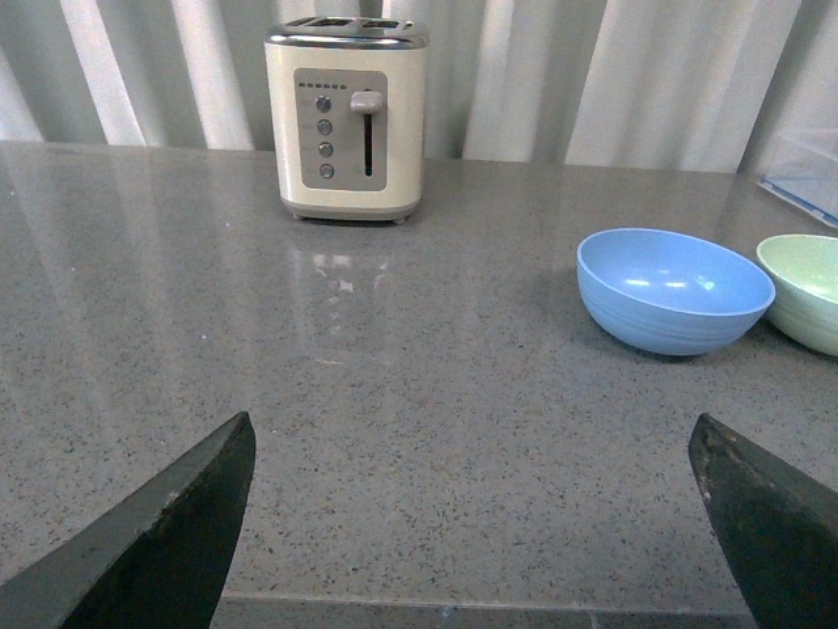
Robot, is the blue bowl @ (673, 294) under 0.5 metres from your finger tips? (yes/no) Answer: Yes.
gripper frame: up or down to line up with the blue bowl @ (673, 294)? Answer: Down.
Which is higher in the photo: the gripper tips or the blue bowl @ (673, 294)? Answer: The blue bowl @ (673, 294).
